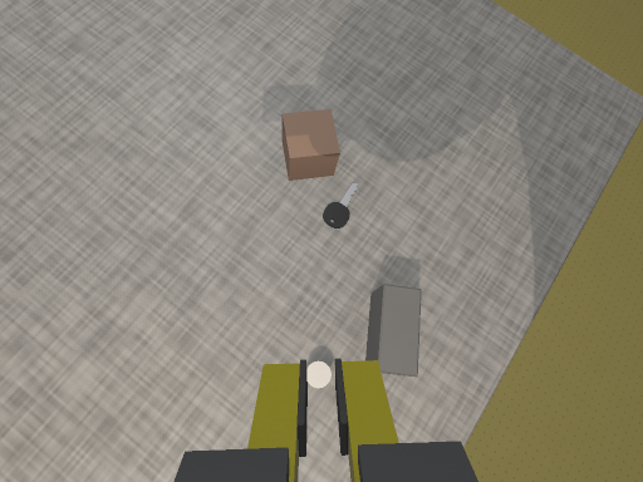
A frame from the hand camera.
Calculate the distance from the block at 394,329 to the cap at 318,374. Measure in centimetres. A rough figure will do. Write numbers in words.
=> seven centimetres
How far does the camera sit from the cap at 318,374? Measure in centimetres. A rough figure will do. Write numbers in words.
=> thirty-two centimetres
Which one is farther, camera-wise: pixel 592,50 or the key at 339,210?
=> pixel 592,50
If I'm looking through this camera, how far away is the block at 394,329? Measure in centimetres. A rough figure will do. Write numbers in words.
=> thirty-one centimetres
the depth at pixel 112,8? Measure in centimetres. A rough figure will do. Write numbers in words.
=> forty-three centimetres
From the camera, how far is pixel 126,325? Measure in centimetres. A rough figure will do. Write numbers in words.
=> thirty-four centimetres
Can you tell how far pixel 555,264 is from the camera? Measure in centimetres. A rough figure will do. Write numbers in words.
=> forty centimetres
